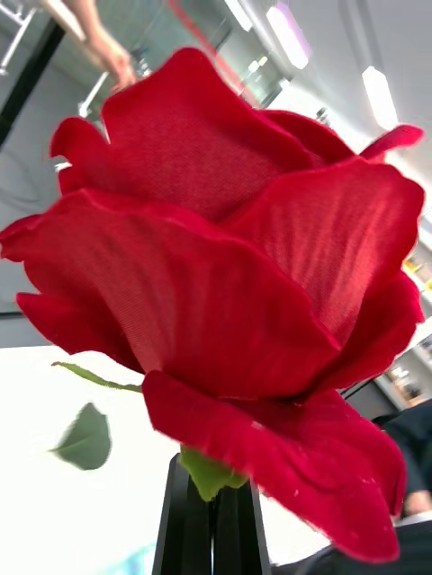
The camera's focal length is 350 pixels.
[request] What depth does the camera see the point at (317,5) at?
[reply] 359 cm.
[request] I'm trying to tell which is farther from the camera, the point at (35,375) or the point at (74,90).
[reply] The point at (74,90).
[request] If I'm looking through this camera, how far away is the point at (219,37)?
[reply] 512 cm.
